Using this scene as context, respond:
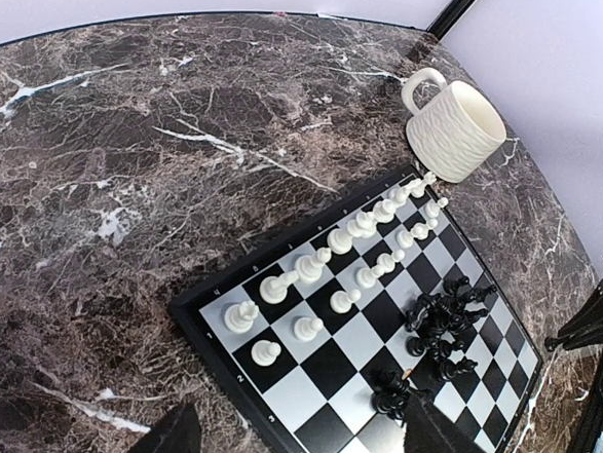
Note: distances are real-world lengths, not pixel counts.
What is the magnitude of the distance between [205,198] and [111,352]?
5.15 inches

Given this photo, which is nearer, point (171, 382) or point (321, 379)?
point (171, 382)

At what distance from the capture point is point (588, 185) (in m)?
0.552

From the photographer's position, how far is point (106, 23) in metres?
0.319

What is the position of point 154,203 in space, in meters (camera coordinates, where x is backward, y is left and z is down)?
(-0.240, 0.106, -0.017)

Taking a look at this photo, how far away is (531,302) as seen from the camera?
1.249ft

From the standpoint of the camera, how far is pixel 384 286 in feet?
0.885

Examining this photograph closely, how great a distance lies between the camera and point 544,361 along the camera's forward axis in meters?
0.347

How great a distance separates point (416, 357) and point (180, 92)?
30.4 centimetres

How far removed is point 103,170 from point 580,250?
2.480 feet

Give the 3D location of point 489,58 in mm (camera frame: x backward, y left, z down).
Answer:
(-651, -420, -377)

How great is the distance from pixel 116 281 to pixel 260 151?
0.536 ft

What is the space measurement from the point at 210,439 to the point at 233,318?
0.079 meters

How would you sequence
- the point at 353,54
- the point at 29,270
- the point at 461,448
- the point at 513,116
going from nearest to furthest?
the point at 461,448 → the point at 29,270 → the point at 353,54 → the point at 513,116

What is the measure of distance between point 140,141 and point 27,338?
0.559ft

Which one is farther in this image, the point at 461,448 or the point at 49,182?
the point at 49,182

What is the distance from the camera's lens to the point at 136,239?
223mm

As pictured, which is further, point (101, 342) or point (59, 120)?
point (59, 120)

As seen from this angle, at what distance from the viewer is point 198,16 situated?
36.1cm

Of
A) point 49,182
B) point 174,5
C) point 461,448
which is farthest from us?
point 174,5

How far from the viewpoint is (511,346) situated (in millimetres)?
305

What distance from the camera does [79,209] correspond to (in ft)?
0.699

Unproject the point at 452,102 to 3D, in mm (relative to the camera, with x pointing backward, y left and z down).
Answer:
(-339, -162, -133)
